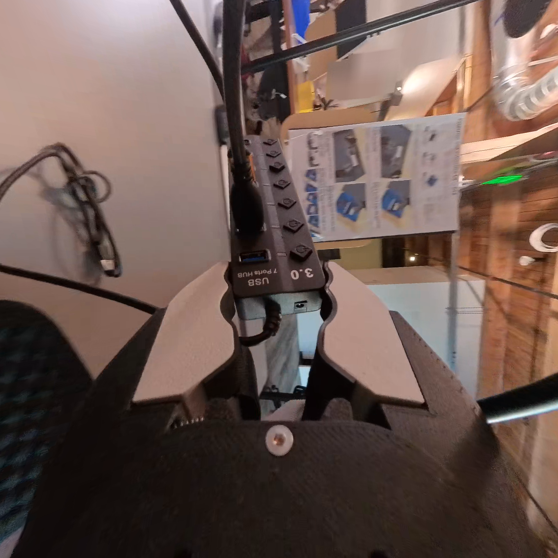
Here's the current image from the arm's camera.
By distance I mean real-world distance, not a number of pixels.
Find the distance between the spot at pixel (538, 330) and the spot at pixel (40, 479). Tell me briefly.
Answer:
About 464.0 cm apart.
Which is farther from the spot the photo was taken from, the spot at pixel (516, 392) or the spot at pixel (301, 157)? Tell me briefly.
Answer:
The spot at pixel (301, 157), by depth.
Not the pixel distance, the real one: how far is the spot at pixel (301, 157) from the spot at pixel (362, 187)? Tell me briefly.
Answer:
About 17.4 cm.
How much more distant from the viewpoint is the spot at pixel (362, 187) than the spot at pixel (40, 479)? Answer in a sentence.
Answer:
The spot at pixel (362, 187) sits 39.7 cm further back.
